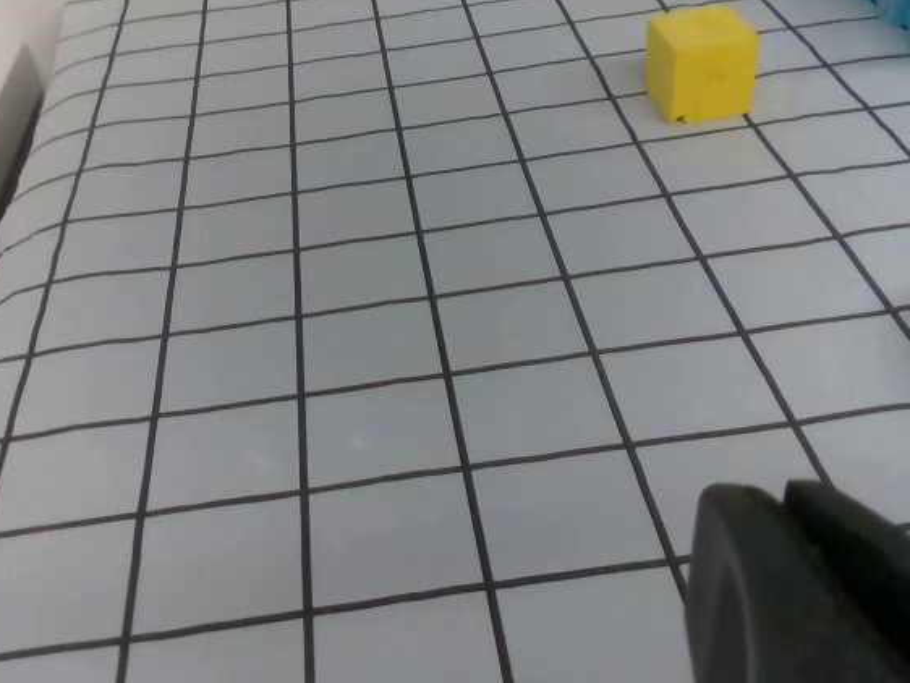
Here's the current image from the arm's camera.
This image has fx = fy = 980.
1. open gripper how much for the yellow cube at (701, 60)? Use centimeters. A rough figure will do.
around 5 cm
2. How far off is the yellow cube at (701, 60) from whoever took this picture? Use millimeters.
around 434 mm
